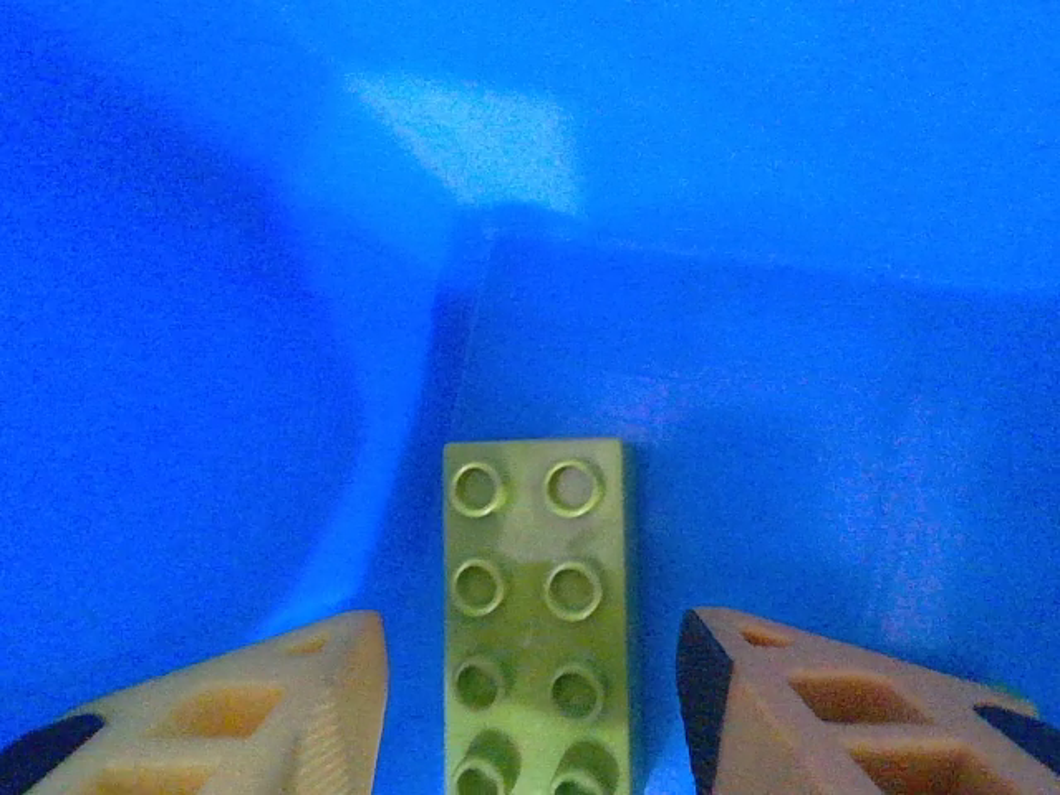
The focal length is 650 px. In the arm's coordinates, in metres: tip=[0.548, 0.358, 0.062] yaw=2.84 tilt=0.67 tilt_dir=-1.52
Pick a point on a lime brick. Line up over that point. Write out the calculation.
Lime brick: pixel (532, 620)
Going straight down, the gripper lands at: (552, 629)
Offset right in the image ≈ -0.003 m
Offset up in the image ≈ 0.001 m
Image right, in the arm's axes = (cos(yaw), sin(yaw)) = (cos(2.84), sin(2.84)) = (-0.955, 0.297)
Image up, in the arm's axes = (-sin(yaw), cos(yaw)) = (-0.297, -0.955)
Move = offset right × image right + offset up × image up = -0.003 × (-0.955, 0.297) + 0.001 × (-0.297, -0.955) = (0.003, -0.002) m
Goal = tip + move = (0.548, 0.358) + (0.003, -0.002) = (0.551, 0.356) m
Distance to move = √(0.003² + (-0.002)²) = 0.004 m
Lined up already (within 0.02 m)? 0.004 < 0.02, so yes
